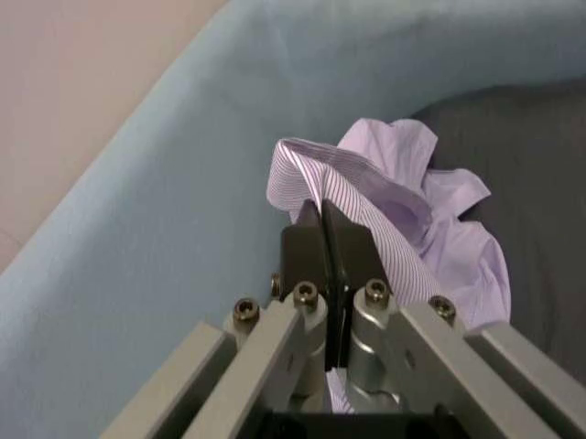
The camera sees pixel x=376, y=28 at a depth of 63 centimeters.
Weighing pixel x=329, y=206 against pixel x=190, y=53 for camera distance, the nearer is pixel x=329, y=206.
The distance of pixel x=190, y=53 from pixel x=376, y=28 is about 39 centimeters.
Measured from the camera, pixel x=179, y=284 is 50 centimeters away.
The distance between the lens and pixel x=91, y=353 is 41 centimeters.
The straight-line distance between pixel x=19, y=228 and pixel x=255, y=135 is 41 centimeters.
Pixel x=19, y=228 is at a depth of 41 centimeters.
